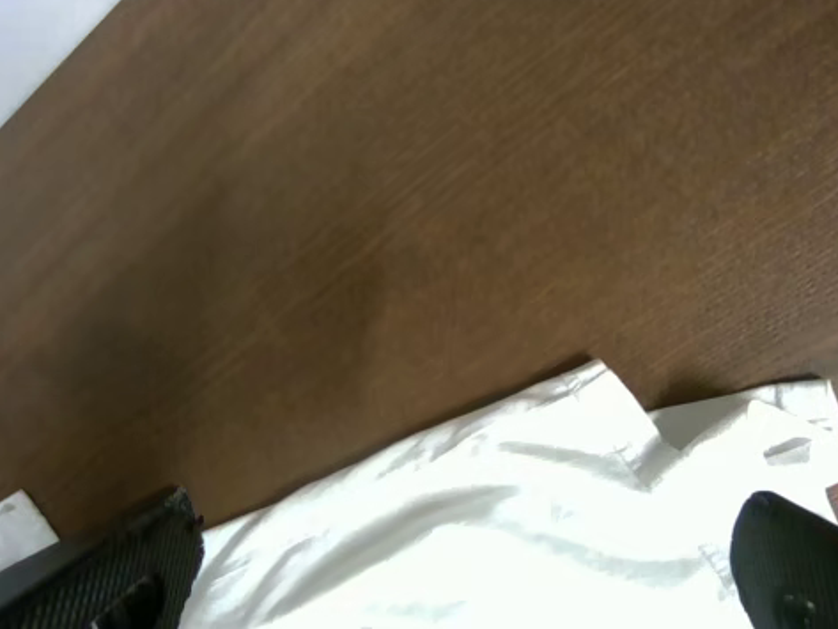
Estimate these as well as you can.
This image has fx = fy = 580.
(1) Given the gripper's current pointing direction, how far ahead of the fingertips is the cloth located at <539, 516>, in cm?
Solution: 13.6
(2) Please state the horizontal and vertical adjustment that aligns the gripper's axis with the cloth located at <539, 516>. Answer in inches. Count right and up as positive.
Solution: 1.3, -5.2
